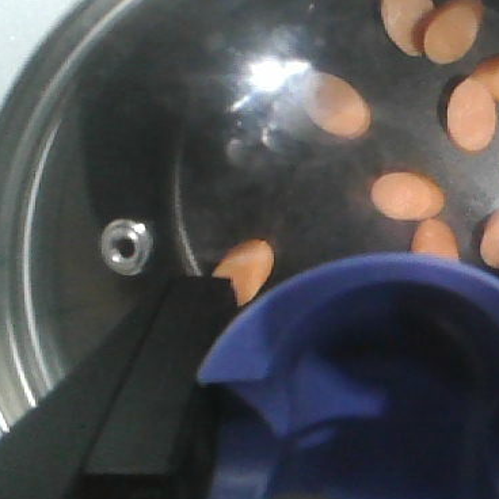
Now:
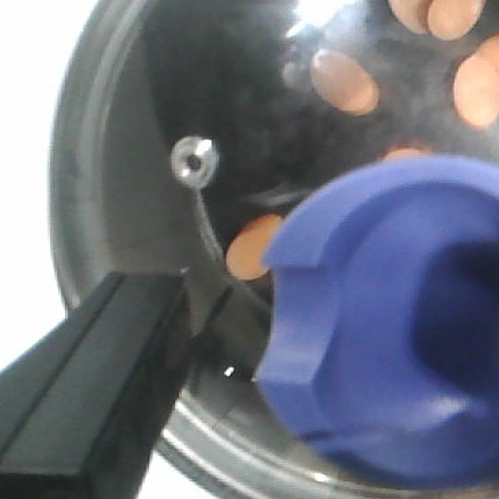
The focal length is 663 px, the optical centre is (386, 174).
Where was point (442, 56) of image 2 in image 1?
[437, 78]
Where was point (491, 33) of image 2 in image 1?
[487, 55]
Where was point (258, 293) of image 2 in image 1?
hidden
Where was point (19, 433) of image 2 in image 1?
on the gripper
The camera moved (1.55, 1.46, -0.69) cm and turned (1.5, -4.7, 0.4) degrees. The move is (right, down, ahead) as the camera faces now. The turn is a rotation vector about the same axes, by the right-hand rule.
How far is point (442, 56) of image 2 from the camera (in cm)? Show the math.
Match in image 1: (437, 78)
Lens distortion: small
Corrected for the turn = (437, 78) rotated by (-1.5, 4.7, -0.4) degrees = (491, 94)
Disparity in x = 491 − 442 = 49 px
Pixels from centre = 491 − 386 = 105 px
Depth = (focal length × move right − pixels from centre × move ahead) / disparity = (663 × 1.55 − 105 × (-0.69)) / 49 = (1027.65 − (-72.45)) / 49 = 1100.1 / 49 = 22.5 cm
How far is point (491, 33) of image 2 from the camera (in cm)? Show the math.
Match in image 1: (487, 55)
Lens distortion: small
Corrected for the turn = (487, 55) rotated by (-1.5, 4.7, -0.4) degrees = (542, 70)
Disparity in x = 542 − 491 = 51 px
Pixels from centre = 542 − 386 = 156 px
Depth = (focal length × move right − pixels from centre × move ahead) / disparity = (663 × 1.55 − 156 × (-0.69)) / 51 = (1027.65 − (-107.64)) / 51 = 1135.29 / 51 = 22.3 cm
